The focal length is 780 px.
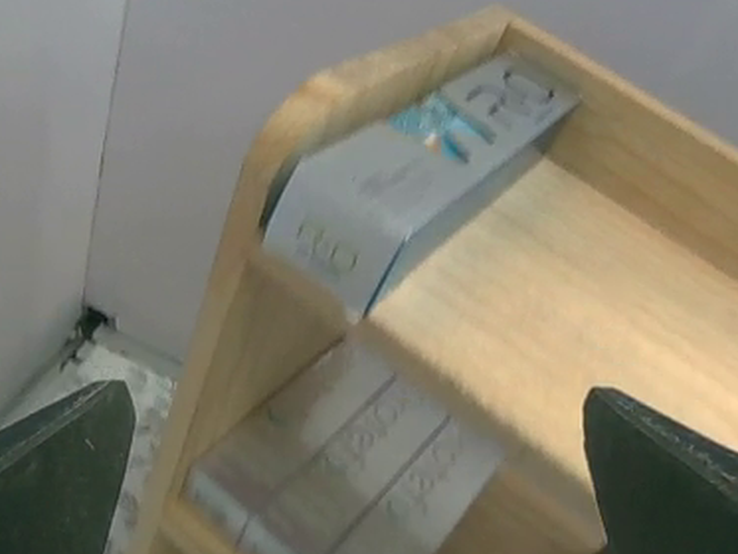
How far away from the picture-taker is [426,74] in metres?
0.346

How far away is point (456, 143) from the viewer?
0.315 m

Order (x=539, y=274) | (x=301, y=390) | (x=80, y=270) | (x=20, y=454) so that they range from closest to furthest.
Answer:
(x=20, y=454) → (x=539, y=274) → (x=301, y=390) → (x=80, y=270)

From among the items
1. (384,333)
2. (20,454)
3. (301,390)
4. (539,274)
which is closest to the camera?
(20,454)

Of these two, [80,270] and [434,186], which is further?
[80,270]

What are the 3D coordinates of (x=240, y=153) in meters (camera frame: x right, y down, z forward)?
(-0.105, -0.100, 0.637)

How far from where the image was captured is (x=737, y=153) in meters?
0.380

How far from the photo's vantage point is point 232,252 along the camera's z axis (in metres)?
0.307

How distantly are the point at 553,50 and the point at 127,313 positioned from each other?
539 mm

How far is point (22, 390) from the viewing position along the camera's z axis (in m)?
0.729

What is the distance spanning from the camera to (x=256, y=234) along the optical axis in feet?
0.973

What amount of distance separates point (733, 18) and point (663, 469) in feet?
1.524

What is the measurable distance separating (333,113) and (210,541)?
261 mm

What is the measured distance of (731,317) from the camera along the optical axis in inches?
14.60

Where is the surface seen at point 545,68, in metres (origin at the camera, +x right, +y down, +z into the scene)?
(0.090, -0.106, 0.400)

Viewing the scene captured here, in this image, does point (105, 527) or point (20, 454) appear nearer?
point (20, 454)

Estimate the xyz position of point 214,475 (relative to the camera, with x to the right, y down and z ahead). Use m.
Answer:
(-0.084, 0.108, 0.416)

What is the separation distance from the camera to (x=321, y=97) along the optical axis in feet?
0.935

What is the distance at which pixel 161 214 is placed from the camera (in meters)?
0.698

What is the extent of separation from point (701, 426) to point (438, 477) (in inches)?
7.69

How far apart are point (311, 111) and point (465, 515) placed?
1.045ft

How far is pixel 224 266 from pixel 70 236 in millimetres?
430

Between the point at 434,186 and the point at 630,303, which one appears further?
the point at 630,303
